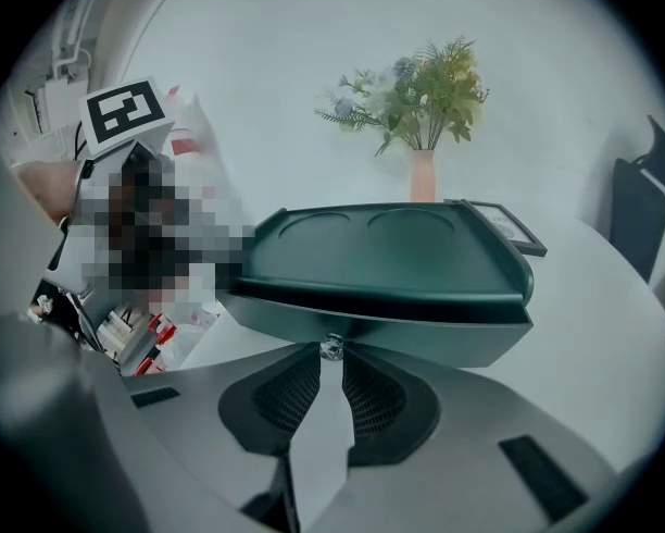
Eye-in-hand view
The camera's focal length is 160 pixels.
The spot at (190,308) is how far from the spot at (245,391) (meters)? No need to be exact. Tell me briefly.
That's roughly 1.33 metres.
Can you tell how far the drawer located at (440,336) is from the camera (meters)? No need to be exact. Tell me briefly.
0.09 metres from the camera.
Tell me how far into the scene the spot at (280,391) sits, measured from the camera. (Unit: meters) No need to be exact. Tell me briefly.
Around 0.06 metres.
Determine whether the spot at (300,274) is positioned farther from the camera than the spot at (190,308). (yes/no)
No.
